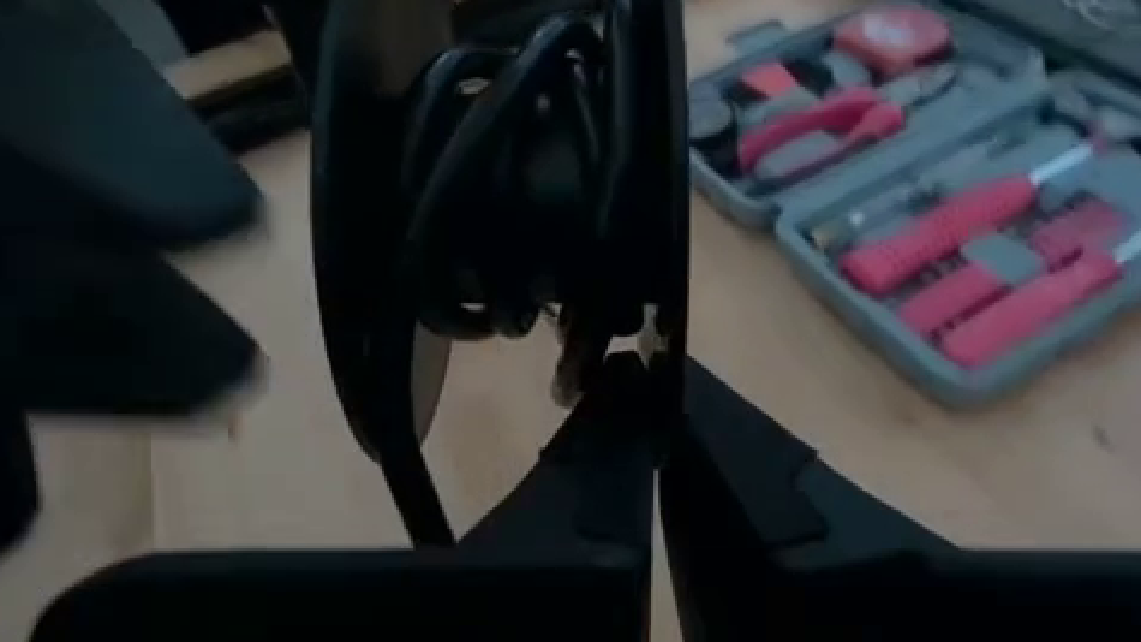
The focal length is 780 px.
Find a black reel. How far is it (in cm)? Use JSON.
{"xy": [503, 186], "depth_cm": 10.2}
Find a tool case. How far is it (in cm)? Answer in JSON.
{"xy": [1110, 210], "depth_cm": 35.1}
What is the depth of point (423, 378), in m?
0.111
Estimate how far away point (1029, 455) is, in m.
0.294
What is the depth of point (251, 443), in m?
0.362
